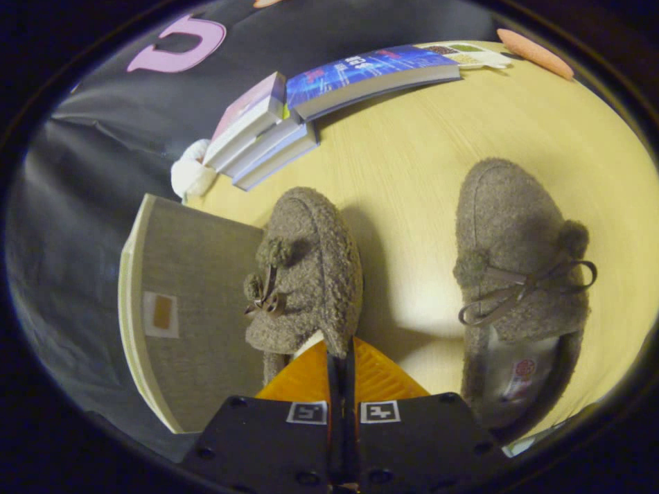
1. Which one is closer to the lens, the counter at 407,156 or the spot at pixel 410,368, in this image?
The spot at pixel 410,368
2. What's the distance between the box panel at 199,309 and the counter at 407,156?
10.8 inches
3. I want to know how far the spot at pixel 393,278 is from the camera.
7.9 inches
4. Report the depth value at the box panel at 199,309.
7.1 inches
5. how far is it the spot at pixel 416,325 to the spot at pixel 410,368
1.9 inches
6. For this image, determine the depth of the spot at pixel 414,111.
8.8 inches
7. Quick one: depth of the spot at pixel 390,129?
9.3 inches
